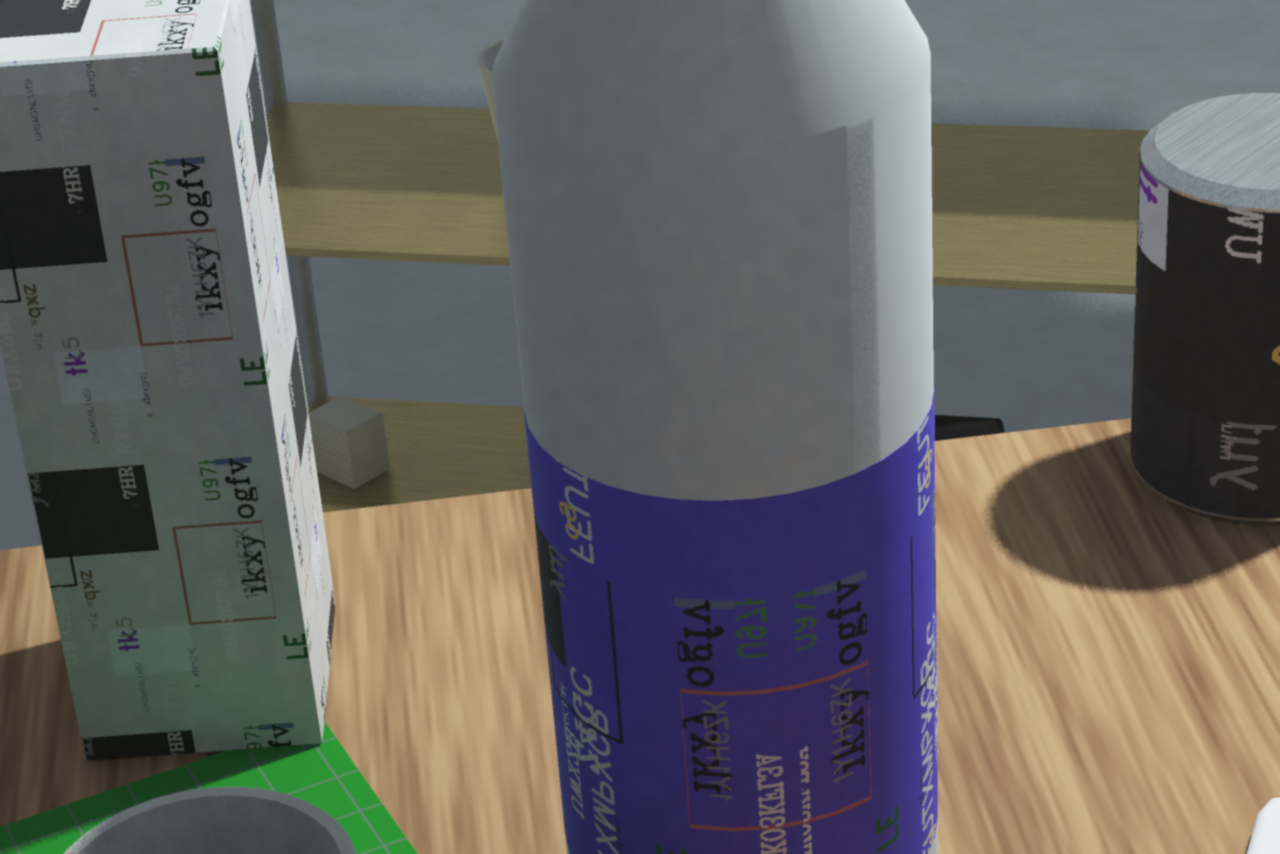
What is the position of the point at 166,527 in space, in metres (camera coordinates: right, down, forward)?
(-0.123, 0.026, 0.714)

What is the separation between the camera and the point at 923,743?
24.28 inches

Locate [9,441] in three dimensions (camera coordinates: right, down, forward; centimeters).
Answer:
(-59.4, 1.4, 260.0)

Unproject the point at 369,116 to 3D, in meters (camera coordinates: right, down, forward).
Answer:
(-0.193, -0.221, 1.966)

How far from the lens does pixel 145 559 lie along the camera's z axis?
719 mm

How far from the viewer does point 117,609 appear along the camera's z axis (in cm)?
72.6

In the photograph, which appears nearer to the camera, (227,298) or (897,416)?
(897,416)

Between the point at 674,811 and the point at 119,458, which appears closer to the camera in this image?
the point at 674,811

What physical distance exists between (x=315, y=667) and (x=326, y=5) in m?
2.844

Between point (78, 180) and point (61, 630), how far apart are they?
0.132 m

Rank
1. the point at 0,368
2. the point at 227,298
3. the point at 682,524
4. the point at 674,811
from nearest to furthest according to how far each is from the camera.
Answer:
the point at 682,524, the point at 674,811, the point at 227,298, the point at 0,368

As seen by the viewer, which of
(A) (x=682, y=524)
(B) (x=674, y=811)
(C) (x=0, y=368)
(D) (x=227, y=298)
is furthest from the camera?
(C) (x=0, y=368)

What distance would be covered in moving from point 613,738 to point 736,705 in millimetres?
33

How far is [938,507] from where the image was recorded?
837 mm

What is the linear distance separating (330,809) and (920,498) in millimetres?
218

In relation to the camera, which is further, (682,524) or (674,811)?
(674,811)

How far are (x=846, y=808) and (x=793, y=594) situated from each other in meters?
0.061

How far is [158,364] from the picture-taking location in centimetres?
69.0

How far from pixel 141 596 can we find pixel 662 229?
254 millimetres

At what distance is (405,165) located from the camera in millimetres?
1891

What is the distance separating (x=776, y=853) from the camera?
60.2 cm

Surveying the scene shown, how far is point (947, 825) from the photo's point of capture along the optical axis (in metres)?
0.706

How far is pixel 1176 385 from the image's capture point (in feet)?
2.636
